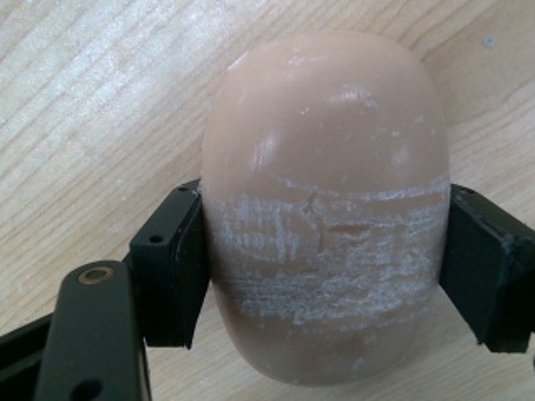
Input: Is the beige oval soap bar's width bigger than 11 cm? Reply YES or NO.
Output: NO
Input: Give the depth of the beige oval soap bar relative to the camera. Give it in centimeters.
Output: 6.6
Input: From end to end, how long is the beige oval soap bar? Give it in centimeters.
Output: 7.3
